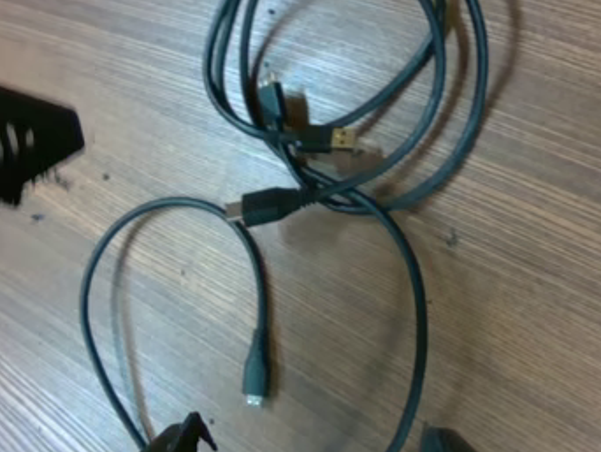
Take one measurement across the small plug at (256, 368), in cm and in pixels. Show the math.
Real size ≈ 4.6 cm
Edge pixels: (253, 404), (260, 327)
Size in the image = √((260 − 253)² + (404 − 327)²) = 77 px
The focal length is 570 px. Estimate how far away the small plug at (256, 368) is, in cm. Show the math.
Depth = focal length × real size ÷ size in the image = 570 × 4.6 ÷ 77 = 34.1 cm
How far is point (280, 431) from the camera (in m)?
0.336
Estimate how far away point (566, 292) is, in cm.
27.5
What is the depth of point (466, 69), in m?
0.297
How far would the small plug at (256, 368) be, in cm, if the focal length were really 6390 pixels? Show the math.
Depth = focal length × real size ÷ size in the image = 6390 × 4.6 ÷ 77 = 381.7 cm
